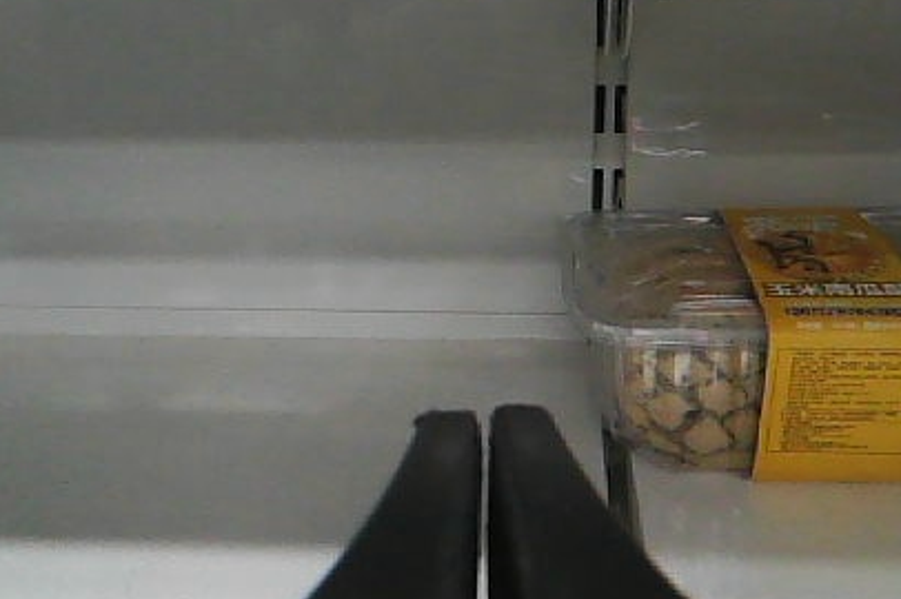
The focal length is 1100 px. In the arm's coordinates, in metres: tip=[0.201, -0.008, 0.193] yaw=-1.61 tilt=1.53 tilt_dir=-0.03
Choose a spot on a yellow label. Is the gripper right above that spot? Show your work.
Yellow label: pixel (811, 342)
Spot straight below the gripper: below the picture
Error right in the picture ≈ 0.146 m
Error up in the picture ≈ 0.311 m
Picture right, in the arm's axes = (cos(yaw), sin(yaw)) = (cos(-1.61), sin(-1.61)) = (-0.039, -0.999)
Picture up, in the arm's axes = (-sin(yaw), cos(yaw)) = (0.999, -0.039)
Move = error right · picture right + error up · picture up = 0.146 · (-0.039, -0.999) + 0.311 · (0.999, -0.039) = (0.305, -0.158) m
Target = tip + move = (0.201, -0.008) + (0.305, -0.158) = (0.506, -0.166) m
Length of the move = √(0.305² + (-0.158)²) = 0.343 m
Lined up (within 0.02 m)? 0.343 ≥ 0.02, so no
